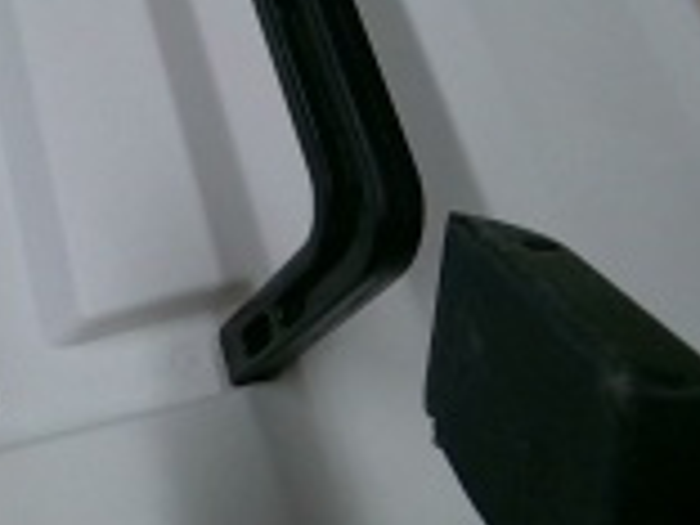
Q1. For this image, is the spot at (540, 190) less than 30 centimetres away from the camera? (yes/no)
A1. Yes.

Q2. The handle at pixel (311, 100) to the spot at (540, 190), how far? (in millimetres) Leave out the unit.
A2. 52

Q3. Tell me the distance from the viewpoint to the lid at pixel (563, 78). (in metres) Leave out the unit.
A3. 0.166

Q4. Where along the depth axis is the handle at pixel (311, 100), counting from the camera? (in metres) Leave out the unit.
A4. 0.120

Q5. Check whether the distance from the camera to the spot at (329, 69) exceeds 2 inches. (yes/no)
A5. Yes.

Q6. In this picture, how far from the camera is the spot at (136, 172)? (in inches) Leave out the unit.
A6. 6.2

